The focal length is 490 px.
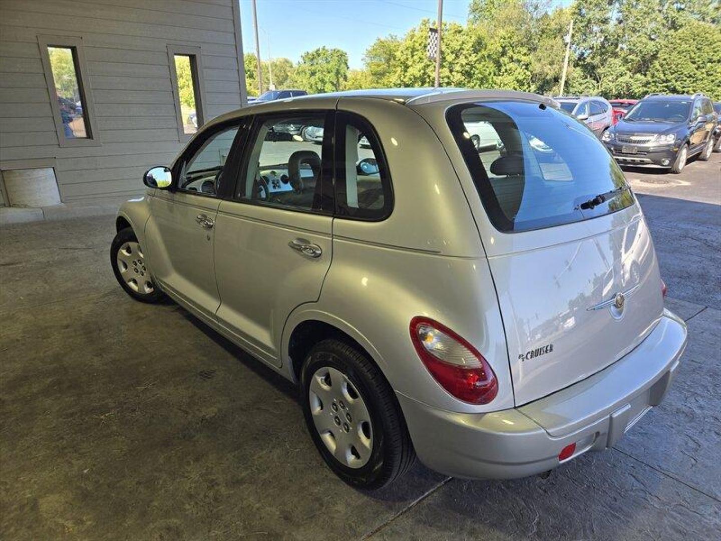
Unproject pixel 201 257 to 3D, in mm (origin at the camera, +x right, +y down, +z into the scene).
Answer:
(-1011, -84, 3105)

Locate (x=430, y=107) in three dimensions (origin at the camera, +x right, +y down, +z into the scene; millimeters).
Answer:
(285, -664, 1990)

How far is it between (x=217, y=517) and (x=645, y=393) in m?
1.86

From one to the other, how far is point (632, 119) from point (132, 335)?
12554mm

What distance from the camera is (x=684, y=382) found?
9.82ft

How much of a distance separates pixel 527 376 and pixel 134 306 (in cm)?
362

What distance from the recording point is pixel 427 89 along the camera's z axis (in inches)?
94.3

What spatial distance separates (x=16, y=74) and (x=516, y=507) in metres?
8.62

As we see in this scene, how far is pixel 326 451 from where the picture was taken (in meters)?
2.32

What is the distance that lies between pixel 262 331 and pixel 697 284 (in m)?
4.15

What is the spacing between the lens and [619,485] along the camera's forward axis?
221cm

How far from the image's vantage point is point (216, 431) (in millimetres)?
2625

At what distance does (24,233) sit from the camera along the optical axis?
6.79 metres

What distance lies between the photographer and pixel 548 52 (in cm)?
4056

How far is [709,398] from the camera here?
9.27ft

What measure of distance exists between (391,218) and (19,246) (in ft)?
20.1

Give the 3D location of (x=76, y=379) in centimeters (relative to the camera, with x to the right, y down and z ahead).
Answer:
(-181, 70, 312)

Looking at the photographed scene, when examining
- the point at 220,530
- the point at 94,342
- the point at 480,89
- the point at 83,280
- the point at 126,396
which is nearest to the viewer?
the point at 220,530

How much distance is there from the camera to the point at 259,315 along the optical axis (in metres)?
2.67

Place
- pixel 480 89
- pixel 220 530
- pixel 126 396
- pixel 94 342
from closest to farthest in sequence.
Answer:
1. pixel 220 530
2. pixel 480 89
3. pixel 126 396
4. pixel 94 342

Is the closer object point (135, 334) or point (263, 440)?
point (263, 440)

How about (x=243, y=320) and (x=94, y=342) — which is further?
(x=94, y=342)

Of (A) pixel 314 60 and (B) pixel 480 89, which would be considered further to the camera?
(A) pixel 314 60
